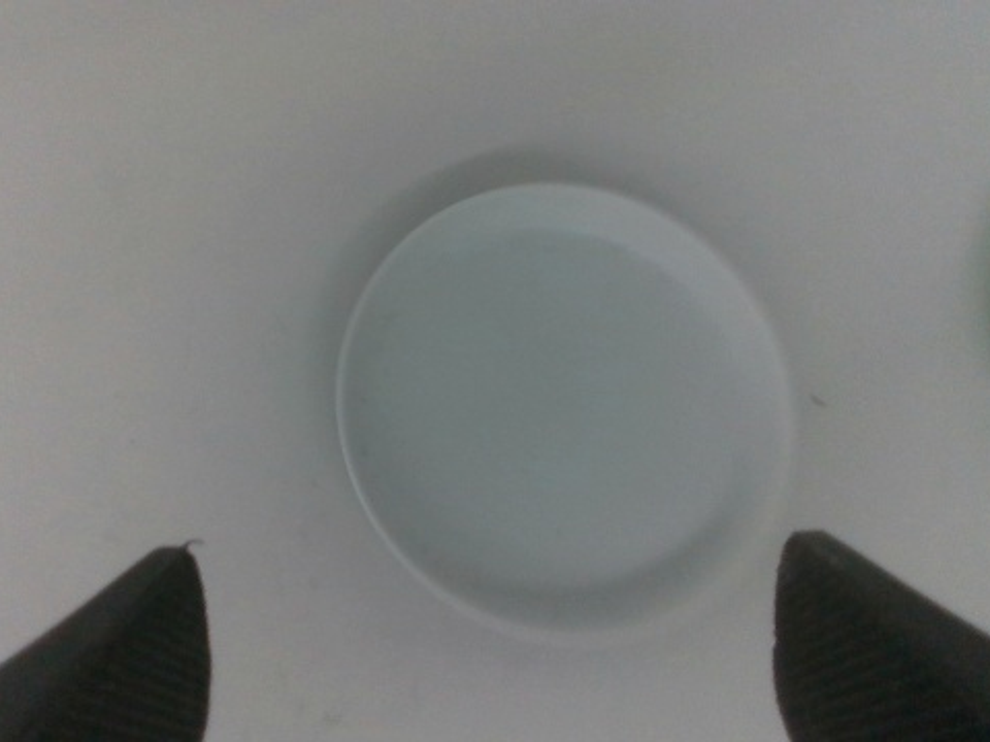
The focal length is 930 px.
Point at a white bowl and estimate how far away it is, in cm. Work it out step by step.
Pixel: (566, 402)
Endpoints: (432, 215), (688, 599)
Span in pixels = sqrt((688 - 432)^2 + (599 - 215)^2) = 462 px
Real span: about 18.7 cm
Distance = focal length * real span / span in pixels = 930 * 18.7 / 462 = 37.6 cm
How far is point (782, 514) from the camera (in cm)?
39.3
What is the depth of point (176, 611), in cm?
10.7
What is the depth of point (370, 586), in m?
0.352
